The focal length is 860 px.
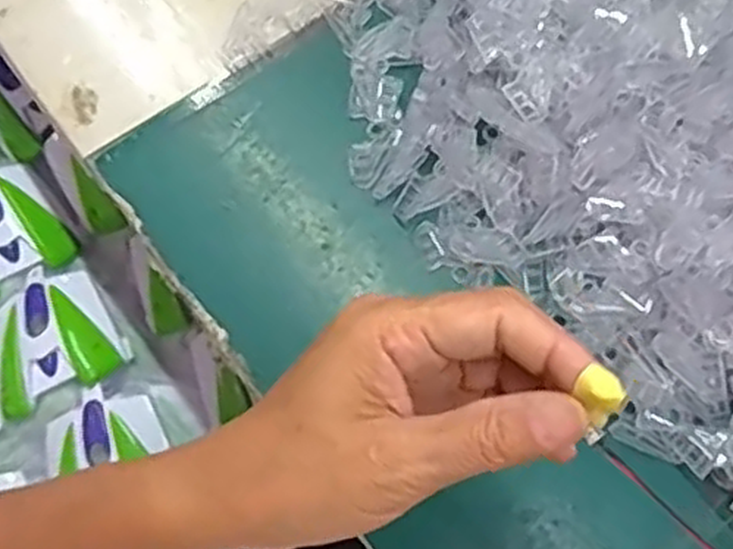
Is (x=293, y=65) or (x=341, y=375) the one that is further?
(x=293, y=65)

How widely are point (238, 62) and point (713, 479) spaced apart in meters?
0.337

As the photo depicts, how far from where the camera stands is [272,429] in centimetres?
25.9

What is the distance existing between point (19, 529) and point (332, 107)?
0.899ft

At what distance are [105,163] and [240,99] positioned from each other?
0.268ft

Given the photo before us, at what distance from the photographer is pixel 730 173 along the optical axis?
39.7 centimetres

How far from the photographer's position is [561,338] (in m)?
0.255

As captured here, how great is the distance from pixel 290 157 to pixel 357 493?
0.261 m

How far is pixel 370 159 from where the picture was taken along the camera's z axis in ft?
1.527

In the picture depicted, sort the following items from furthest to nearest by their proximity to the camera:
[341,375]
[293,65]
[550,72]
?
[293,65] → [550,72] → [341,375]

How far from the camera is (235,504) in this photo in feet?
0.834

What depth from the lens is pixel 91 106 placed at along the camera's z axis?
1.585 ft

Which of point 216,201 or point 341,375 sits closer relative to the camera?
point 341,375

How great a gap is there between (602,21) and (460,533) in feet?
0.876

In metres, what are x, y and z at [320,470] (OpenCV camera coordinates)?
(-0.013, 0.056, 0.250)

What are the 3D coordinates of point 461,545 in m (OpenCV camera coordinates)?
(0.046, 0.129, 0.412)

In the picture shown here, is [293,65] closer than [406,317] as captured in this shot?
No

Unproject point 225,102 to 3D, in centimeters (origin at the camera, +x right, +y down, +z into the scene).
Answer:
(-7.9, -9.8, 48.5)

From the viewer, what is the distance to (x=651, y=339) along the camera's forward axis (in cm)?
40.3

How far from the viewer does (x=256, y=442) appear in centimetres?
25.9

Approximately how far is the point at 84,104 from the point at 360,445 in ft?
1.027

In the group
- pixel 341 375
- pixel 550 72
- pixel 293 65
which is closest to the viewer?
pixel 341 375

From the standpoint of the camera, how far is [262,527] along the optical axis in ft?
0.841
